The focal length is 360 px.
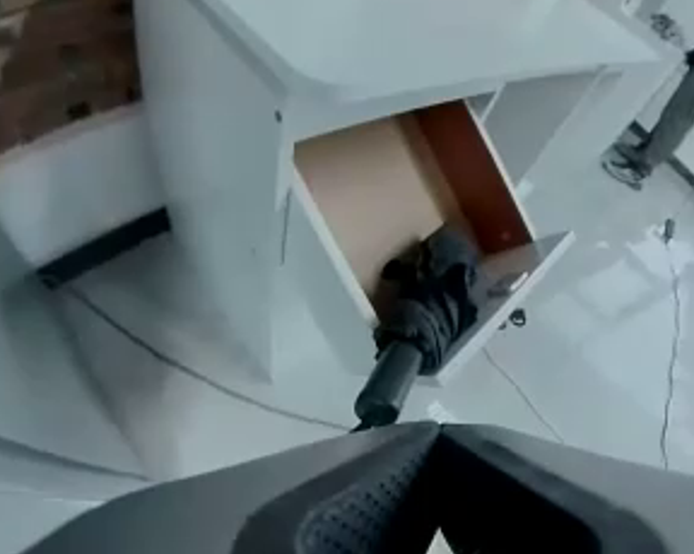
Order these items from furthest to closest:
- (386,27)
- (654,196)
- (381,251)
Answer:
(654,196)
(381,251)
(386,27)

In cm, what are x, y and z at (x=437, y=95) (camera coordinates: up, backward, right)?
(18.4, -33.2, 8.6)

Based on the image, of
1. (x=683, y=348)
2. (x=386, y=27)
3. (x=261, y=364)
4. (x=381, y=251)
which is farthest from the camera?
(x=683, y=348)

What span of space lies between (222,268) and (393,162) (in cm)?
33.1

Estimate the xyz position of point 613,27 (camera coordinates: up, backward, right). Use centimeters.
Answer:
(67.1, -66.8, 67.8)

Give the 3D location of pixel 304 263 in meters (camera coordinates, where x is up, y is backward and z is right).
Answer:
(0.013, -0.371, -0.042)

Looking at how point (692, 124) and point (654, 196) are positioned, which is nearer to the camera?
point (692, 124)

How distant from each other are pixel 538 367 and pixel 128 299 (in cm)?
107.6

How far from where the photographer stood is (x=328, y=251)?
0.32m

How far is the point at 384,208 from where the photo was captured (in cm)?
47.4

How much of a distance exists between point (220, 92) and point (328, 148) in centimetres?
16.8

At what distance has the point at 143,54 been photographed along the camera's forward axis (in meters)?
0.50

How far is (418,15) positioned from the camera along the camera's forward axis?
0.834 ft

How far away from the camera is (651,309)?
3.732ft

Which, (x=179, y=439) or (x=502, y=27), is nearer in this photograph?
(x=502, y=27)

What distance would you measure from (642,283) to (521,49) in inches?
56.13

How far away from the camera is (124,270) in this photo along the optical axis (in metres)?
0.87

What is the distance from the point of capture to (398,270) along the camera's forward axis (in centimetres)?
35.8

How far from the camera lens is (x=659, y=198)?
1622 mm

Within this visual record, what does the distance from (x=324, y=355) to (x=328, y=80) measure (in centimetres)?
75.2

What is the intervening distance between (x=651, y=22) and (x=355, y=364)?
81.06 inches

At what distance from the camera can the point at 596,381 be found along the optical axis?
3.061 ft

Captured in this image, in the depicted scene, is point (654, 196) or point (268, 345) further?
point (654, 196)
